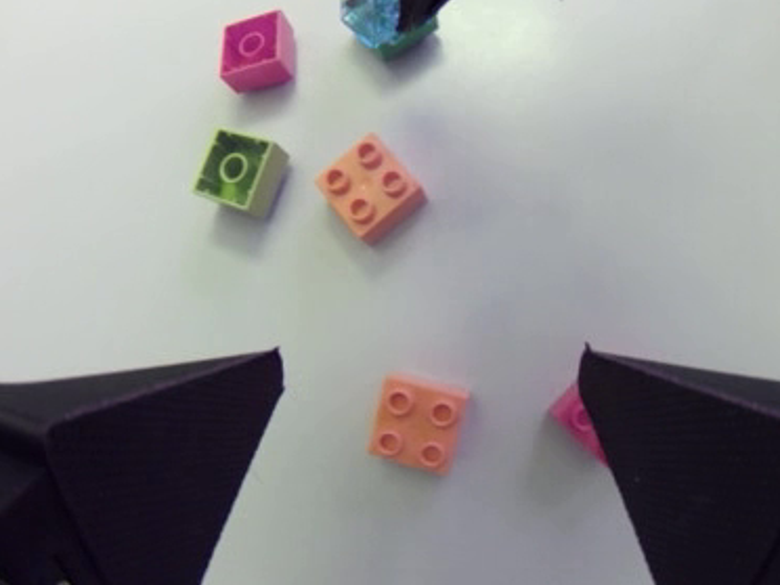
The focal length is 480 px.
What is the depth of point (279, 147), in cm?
19.3
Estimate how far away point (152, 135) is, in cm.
22.4
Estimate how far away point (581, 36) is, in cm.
20.3
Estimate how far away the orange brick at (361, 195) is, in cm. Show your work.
Physical size ≈ 3.1 cm
Edge pixels: (338, 215), (402, 164)
Size in pixels = sqrt((402 - 338)^2 + (215 - 164)^2) = 82 px
Depth = focal length * physical size / size in pixels = 480 * 3.1 / 82 = 18.1 cm
